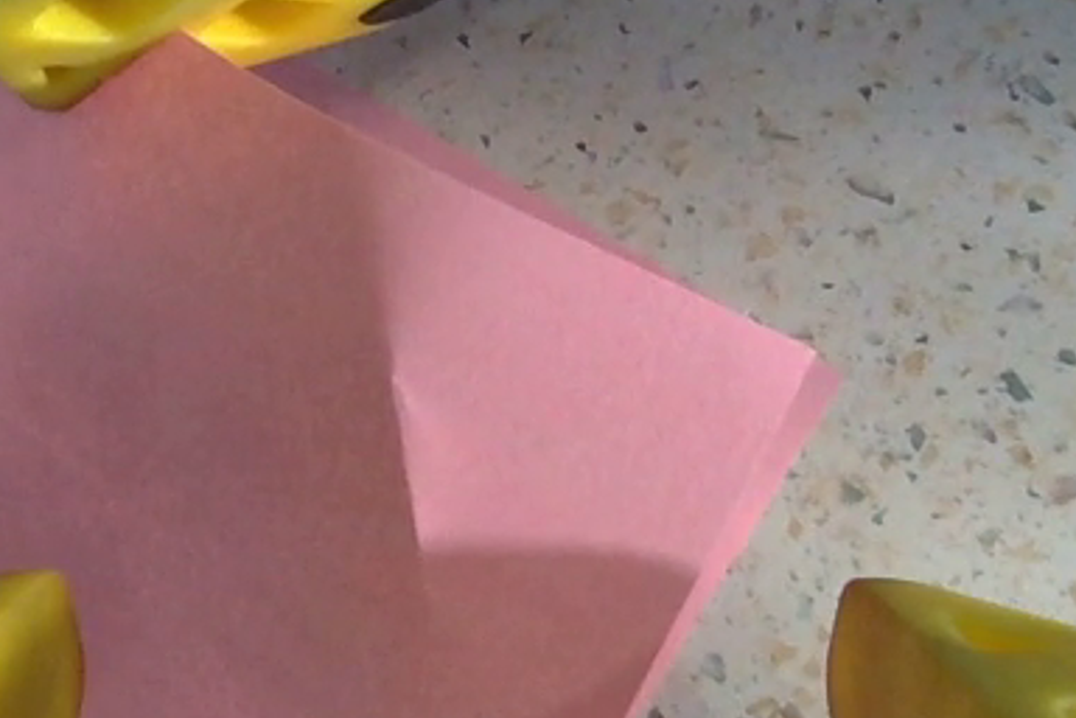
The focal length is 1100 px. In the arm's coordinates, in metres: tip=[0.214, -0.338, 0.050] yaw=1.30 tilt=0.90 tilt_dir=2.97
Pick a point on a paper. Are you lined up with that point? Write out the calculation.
Paper: at (393, 475)
Going straight down, the gripper lands at: (456, 642)
Error right in the image ≈ -0.005 m
Error up in the image ≈ 0.014 m
Image right, in the arm's axes = (cos(yaw), sin(yaw)) = (cos(1.30), sin(1.30)) = (0.267, 0.964)
Image up, in the arm's axes = (-sin(yaw), cos(yaw)) = (-0.964, 0.267)
Move = error right · image right + error up · image up = -0.005 · (0.267, 0.964) + 0.014 · (-0.964, 0.267) = (-0.015, -0.001) m
Target = tip + move = (0.214, -0.338) + (-0.015, -0.001) = (0.199, -0.339) m
Length of the move = √((-0.015)² + (-0.001)²) = 0.015 m
Lined up (within 0.02 m)? 0.015 < 0.02, so yes
